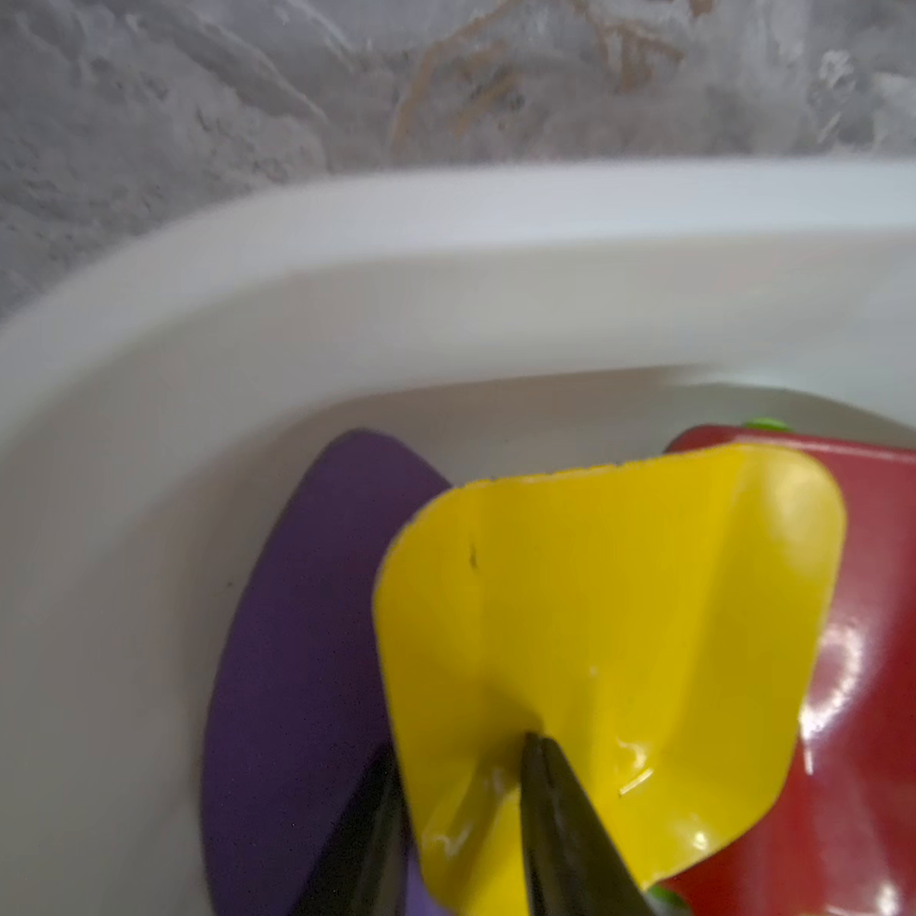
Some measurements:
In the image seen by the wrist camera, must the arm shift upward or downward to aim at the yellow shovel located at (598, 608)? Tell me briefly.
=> Up, in the image.
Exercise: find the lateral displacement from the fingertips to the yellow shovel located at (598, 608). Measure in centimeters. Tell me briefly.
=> From here, 2.1 cm to the right.
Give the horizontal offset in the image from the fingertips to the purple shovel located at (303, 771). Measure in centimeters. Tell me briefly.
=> Close to 2.7 cm to the left.
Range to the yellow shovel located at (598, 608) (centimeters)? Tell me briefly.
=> It's roughly 8.3 cm from the lens.
